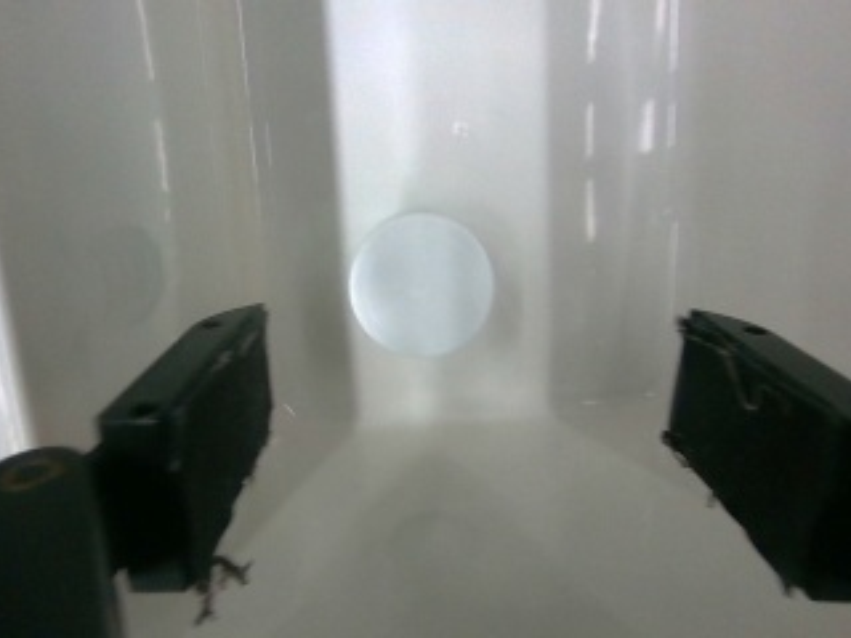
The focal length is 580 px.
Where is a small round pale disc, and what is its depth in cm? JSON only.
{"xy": [424, 283], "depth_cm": 21.8}
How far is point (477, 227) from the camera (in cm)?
21.4
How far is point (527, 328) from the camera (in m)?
0.222
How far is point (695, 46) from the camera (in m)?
0.200
